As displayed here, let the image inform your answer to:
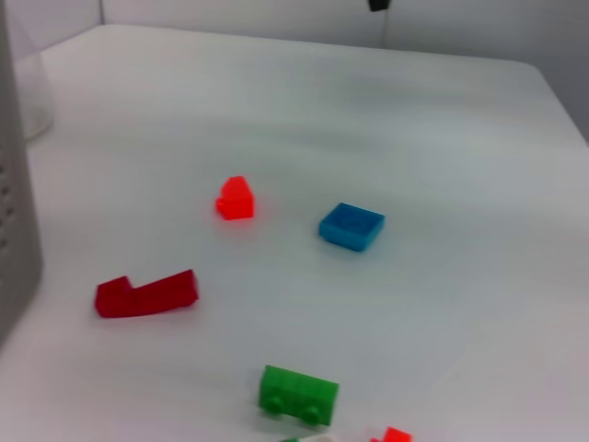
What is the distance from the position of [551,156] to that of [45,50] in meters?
0.562

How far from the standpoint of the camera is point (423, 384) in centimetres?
25.1

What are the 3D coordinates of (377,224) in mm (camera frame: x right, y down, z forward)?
(54, -1, 341)

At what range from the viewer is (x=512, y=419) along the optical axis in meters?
0.237

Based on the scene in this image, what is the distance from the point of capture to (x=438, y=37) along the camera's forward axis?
2.492ft

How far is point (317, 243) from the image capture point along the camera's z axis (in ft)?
1.129

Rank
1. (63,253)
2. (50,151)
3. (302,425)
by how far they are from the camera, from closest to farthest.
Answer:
(302,425), (63,253), (50,151)

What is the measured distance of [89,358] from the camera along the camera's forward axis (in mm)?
256

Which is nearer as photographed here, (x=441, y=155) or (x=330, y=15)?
(x=441, y=155)

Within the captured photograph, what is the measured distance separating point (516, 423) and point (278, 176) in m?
0.242

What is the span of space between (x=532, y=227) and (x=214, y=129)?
10.57 inches

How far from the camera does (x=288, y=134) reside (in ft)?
1.601

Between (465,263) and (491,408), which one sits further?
(465,263)

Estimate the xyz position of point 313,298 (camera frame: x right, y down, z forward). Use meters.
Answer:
(0.013, 0.039, 0.299)

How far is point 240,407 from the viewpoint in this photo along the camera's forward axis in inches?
9.29

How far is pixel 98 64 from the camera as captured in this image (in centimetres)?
62.9

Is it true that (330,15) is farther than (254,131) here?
Yes

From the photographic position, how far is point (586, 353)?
0.897 feet

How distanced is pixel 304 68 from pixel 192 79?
13.5cm

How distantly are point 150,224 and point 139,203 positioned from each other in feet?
0.095

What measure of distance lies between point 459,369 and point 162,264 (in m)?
0.167

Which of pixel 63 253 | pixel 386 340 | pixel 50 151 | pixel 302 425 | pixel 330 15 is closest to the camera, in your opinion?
pixel 302 425

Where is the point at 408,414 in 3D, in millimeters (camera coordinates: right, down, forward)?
(50, 80, 237)
